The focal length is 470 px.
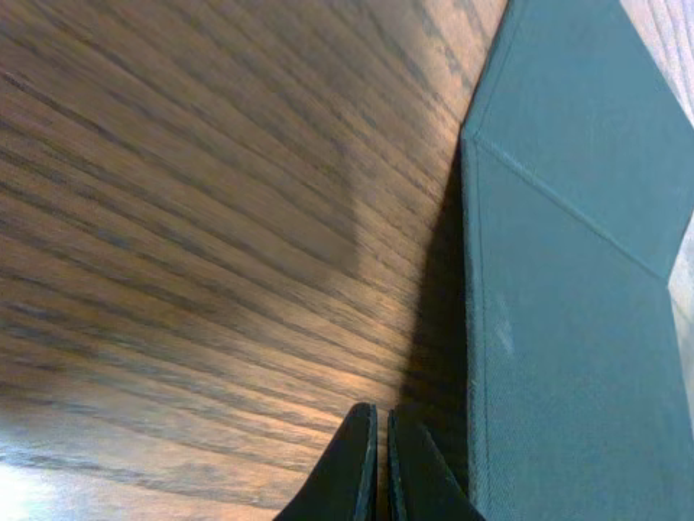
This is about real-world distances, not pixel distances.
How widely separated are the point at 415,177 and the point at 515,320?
0.05 meters

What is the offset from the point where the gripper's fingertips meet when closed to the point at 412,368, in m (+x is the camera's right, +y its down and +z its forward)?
(0.016, 0.001, 0.056)

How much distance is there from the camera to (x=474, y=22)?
0.434ft

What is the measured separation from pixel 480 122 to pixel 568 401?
95 mm

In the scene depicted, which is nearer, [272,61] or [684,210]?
[272,61]

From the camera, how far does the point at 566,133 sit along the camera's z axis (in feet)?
0.56

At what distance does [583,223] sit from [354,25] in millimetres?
127

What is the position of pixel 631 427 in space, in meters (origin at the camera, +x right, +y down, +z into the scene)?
(0.114, 0.067, 0.179)

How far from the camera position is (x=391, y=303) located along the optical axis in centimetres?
13.9

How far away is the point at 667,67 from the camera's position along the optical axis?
0.21 meters

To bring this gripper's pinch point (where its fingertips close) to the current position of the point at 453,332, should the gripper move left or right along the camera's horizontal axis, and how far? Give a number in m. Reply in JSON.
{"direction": "right", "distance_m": 0.031}

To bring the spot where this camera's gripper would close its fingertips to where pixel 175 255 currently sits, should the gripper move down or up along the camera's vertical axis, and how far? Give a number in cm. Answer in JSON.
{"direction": "up", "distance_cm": 3.5}

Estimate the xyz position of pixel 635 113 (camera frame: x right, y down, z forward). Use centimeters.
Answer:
(12.7, -6.5, 19.7)

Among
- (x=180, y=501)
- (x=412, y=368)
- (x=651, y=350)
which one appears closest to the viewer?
(x=180, y=501)

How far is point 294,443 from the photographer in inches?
5.12

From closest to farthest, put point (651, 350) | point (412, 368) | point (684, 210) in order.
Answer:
1. point (412, 368)
2. point (651, 350)
3. point (684, 210)

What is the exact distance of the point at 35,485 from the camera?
0.10 meters

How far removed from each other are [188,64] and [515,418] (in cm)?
11.7

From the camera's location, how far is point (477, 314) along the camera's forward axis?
0.409ft

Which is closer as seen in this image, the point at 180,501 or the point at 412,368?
the point at 180,501

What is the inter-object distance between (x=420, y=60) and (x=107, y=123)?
0.257 ft

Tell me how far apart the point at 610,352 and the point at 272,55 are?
16.6 centimetres

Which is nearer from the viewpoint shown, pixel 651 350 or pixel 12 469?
pixel 12 469

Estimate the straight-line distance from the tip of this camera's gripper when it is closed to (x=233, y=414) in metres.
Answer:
0.04

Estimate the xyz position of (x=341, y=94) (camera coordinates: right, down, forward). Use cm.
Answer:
(-0.1, -4.0, 11.3)

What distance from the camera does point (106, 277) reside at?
93 mm

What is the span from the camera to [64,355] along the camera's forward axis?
0.09m
